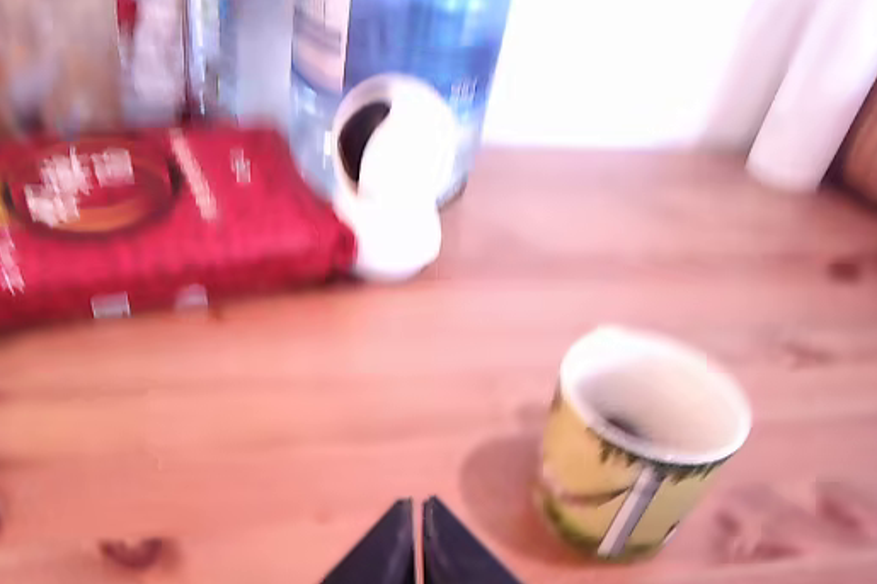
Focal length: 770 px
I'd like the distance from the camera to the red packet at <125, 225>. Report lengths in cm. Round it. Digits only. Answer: 45
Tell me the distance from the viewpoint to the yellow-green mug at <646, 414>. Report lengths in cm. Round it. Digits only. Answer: 39
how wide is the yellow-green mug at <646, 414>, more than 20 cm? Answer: nope
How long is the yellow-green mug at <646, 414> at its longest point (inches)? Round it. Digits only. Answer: 4
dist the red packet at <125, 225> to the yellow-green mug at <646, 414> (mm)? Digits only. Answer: 310
